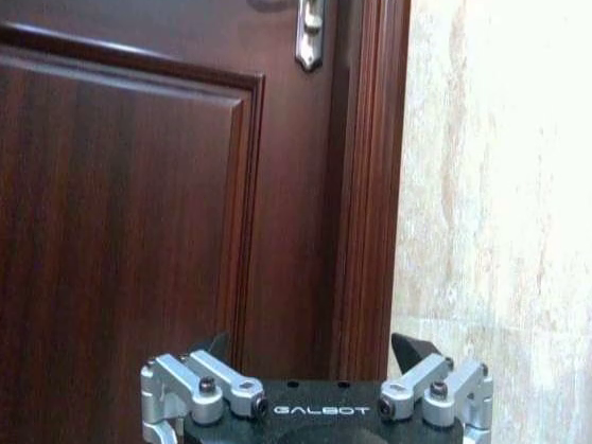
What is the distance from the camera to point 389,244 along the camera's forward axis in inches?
18.74

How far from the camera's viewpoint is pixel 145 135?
53.4cm

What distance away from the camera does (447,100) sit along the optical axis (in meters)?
0.514

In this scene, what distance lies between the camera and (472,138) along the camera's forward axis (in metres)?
0.519

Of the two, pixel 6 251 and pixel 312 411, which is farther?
pixel 6 251

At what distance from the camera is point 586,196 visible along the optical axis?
21.48 inches

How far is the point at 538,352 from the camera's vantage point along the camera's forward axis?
52.5 centimetres

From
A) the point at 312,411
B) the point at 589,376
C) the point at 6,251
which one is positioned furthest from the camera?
the point at 589,376

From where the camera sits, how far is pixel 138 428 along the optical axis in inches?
20.53

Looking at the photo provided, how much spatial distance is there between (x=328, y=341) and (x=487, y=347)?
9.42 inches

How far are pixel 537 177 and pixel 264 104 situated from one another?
43.6cm

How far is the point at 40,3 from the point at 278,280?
475 millimetres

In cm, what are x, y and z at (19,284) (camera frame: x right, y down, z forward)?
(-40.6, 6.9, 50.0)

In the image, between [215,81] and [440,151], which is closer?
[440,151]

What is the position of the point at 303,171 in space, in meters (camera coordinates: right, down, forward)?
(0.014, -0.064, 0.574)

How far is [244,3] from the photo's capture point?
1.853 ft

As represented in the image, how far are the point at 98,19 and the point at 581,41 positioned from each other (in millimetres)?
759

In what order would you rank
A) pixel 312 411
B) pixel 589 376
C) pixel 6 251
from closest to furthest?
pixel 312 411, pixel 6 251, pixel 589 376

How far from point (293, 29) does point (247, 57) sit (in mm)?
86

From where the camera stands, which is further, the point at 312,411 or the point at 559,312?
the point at 559,312

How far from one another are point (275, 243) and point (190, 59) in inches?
10.13

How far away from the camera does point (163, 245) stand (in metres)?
0.535

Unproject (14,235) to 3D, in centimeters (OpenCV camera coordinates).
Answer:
(-41.3, 1.5, 49.9)
